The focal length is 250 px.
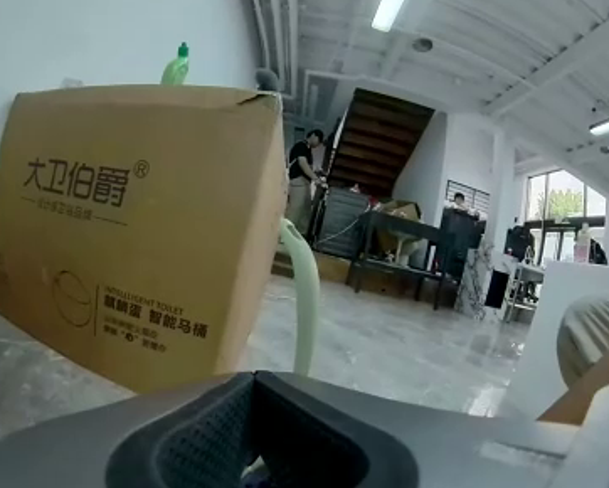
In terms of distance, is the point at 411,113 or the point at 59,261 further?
the point at 411,113

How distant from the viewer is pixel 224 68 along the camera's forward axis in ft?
6.322

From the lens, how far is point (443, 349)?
1339 millimetres

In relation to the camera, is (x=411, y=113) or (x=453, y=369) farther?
(x=411, y=113)

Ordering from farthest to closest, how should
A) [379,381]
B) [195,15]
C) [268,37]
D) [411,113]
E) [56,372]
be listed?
[411,113]
[268,37]
[195,15]
[379,381]
[56,372]

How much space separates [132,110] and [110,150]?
0.095 meters

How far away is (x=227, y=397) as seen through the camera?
0.083 meters

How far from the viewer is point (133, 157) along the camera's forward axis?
16.07 inches

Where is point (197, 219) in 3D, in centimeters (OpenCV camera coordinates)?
(-19.0, -4.5, 42.7)

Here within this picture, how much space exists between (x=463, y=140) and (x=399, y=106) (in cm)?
109.8

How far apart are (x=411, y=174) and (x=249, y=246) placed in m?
4.359

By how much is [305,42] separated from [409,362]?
3.584m

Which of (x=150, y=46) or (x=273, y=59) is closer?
(x=150, y=46)

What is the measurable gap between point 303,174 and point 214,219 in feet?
10.989

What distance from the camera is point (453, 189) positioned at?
143.22 inches

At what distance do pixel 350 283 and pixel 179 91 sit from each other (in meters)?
2.941

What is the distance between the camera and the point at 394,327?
1.603m

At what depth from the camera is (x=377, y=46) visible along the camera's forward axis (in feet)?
8.780

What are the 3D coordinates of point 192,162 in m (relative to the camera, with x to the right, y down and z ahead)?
(-0.200, -0.151, 0.421)

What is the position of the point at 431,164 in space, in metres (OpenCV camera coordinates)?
(1.922, -1.184, 3.641)

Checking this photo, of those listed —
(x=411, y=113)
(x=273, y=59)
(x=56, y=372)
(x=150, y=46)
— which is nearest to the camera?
(x=56, y=372)

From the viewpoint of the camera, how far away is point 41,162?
39.2 centimetres

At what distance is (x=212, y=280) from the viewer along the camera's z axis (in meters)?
0.436
